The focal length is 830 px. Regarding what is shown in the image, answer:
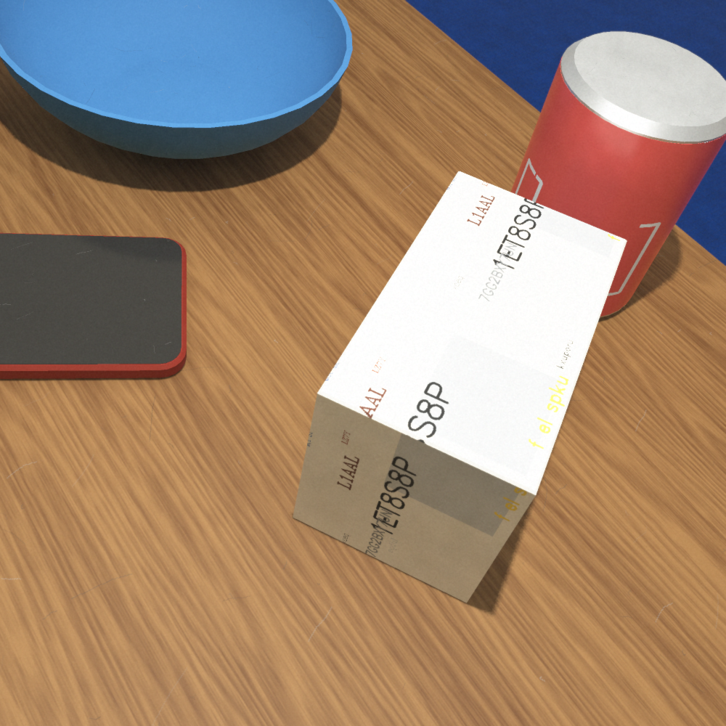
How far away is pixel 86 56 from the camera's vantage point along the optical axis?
45.2 centimetres

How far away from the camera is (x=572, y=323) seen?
28.3 cm

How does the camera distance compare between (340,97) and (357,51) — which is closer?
(340,97)

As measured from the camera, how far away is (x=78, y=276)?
354 mm

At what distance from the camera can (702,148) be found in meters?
0.322

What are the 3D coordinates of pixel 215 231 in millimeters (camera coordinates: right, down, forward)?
(-70, -62, 396)

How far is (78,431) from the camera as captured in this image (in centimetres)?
31.7

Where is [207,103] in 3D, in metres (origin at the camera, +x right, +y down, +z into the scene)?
(-0.085, -0.141, 0.451)

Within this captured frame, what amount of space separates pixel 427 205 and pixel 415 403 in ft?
0.677

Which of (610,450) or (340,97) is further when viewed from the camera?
(340,97)

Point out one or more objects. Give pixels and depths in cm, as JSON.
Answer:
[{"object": "can", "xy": [625, 143], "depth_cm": 31.9}]

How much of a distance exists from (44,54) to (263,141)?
13.4 cm

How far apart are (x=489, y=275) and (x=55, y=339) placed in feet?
0.568

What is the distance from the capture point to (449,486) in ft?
0.829

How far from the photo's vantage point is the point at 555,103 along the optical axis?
33.8cm

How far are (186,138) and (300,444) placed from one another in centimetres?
14.9

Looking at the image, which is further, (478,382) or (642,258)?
(642,258)

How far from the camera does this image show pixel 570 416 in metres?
0.360
